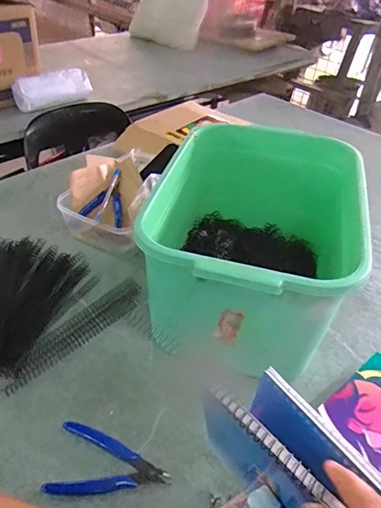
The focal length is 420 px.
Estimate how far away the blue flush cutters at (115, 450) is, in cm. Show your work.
Endpoints: (41, 489), (170, 477)
Real size ≈ 13.4 cm
Size in pixels = √((170 - 41)² + (489 - 477)²) = 130 px
Depth = focal length × real size / size in pixels = 420 × 13.4 / 130 = 43.3 cm
